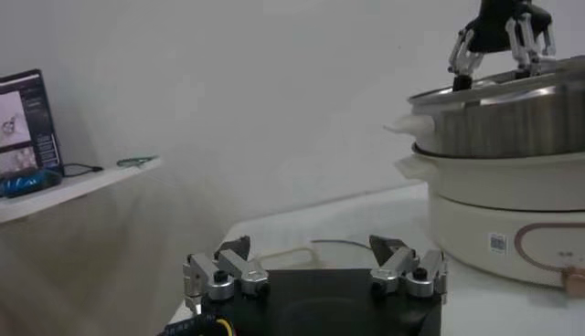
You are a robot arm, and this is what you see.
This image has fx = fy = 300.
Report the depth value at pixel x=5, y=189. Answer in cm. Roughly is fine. 46cm
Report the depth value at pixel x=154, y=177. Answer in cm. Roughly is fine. 79cm
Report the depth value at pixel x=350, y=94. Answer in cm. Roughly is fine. 71cm
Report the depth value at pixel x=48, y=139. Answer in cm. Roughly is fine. 70cm
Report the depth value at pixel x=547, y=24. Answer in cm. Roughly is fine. 31cm
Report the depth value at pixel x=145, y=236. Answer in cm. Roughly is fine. 83cm
